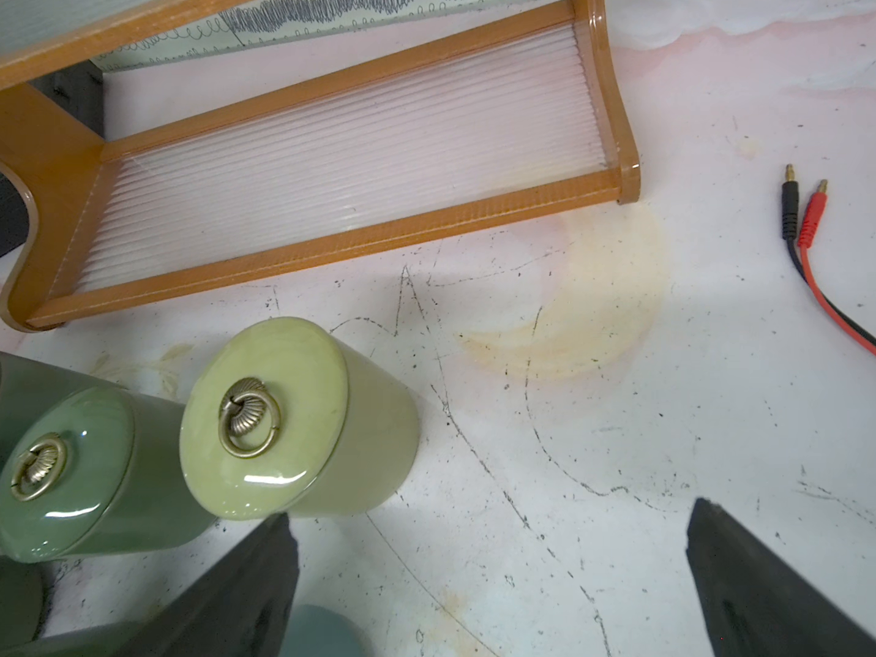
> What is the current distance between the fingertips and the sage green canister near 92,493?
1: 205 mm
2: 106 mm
1
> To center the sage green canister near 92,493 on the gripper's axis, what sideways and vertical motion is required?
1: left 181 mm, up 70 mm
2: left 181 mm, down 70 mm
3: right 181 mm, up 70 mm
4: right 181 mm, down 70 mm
2
